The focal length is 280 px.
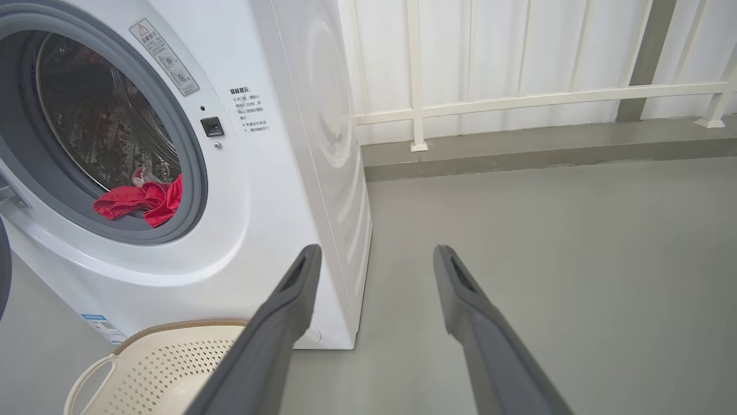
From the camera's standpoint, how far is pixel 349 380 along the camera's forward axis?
54.4 cm

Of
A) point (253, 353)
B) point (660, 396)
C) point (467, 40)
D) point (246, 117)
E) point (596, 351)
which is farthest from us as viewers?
point (467, 40)

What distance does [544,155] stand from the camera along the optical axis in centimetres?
107.3

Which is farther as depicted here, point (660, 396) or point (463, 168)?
point (463, 168)

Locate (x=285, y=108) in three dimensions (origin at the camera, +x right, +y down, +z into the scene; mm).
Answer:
(-91, -138, 315)

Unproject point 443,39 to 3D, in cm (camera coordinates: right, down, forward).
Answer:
(29.0, -73.3, 106.2)

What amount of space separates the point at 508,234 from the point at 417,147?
58.6 centimetres

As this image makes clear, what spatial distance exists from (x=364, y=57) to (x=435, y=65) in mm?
285

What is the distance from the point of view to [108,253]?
1.618 feet

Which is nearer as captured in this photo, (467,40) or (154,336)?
(154,336)

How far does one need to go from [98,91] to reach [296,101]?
60.5 cm

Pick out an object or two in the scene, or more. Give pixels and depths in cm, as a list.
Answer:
- white railing (518,98): 113.2 cm

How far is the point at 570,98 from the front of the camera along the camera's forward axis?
1.100 m

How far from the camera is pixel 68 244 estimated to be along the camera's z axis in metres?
0.489

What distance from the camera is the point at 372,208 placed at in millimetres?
1047

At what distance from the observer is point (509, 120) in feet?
4.164

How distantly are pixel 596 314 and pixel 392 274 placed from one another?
451 mm

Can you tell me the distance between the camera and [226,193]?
39.4cm
